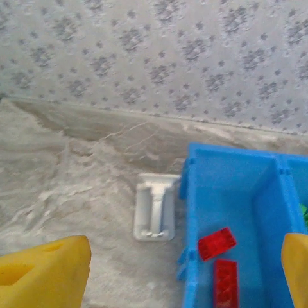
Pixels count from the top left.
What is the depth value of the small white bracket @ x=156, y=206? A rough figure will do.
~38 cm
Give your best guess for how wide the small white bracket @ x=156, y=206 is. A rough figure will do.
~7 cm
